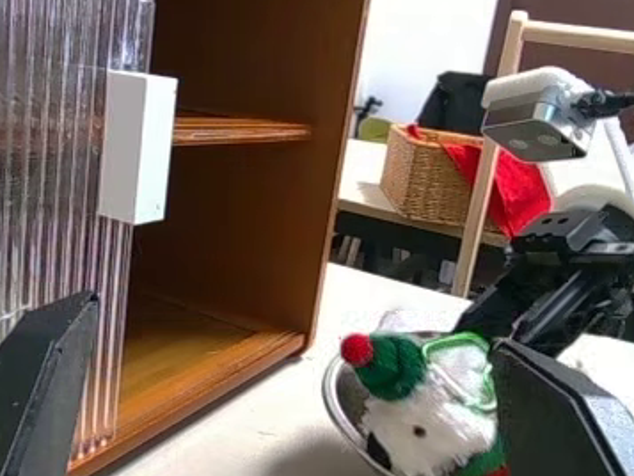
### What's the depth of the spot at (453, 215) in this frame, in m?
It's roughly 1.043 meters from the lens.

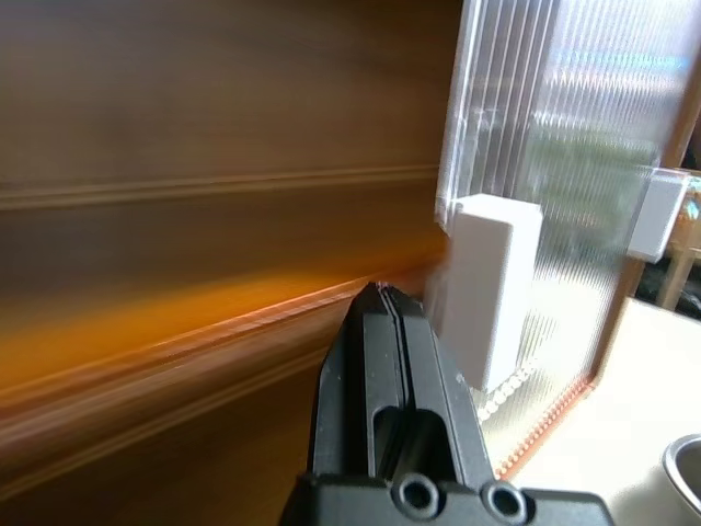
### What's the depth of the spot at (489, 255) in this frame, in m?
It's roughly 0.114 meters from the lens.

